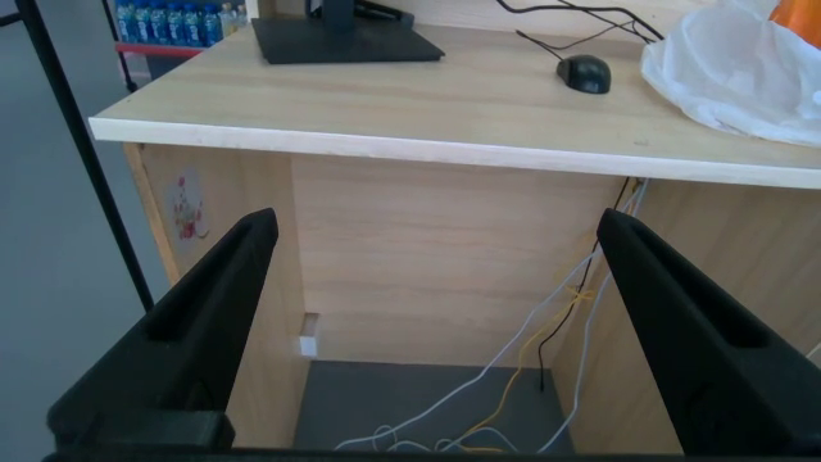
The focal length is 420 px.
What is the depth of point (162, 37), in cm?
150.7
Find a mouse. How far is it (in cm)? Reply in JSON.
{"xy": [583, 69], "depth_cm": 48.6}
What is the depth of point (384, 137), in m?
0.360
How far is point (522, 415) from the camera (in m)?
1.164
